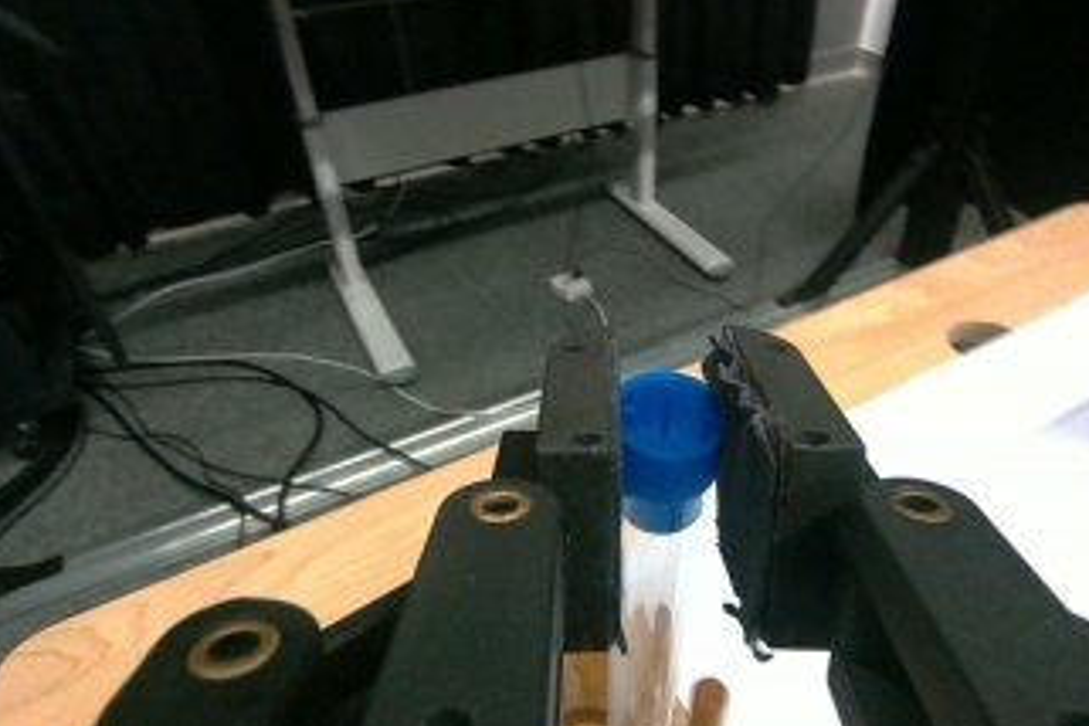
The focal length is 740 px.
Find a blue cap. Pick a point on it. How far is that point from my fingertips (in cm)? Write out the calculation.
Where the fingertips would meet: at (664, 410), depth ≈ 11.2 cm
Blue cap: at (670, 408), depth ≈ 9.6 cm
Ahead = object depth − fingertip depth = 9.6 − 11.2 = -1.6 cm
Right of the fingertips ≈ -0.1 cm
Down from the fingertips ≈ -0.1 cm
Straight-line distance = √(ahead² + right² + down²) = √((-1.6)² + (-0.1)² + (-0.1)²) = 1.6 cm
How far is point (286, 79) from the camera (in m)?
1.346
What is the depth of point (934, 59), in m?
1.327
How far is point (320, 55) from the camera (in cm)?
161.2
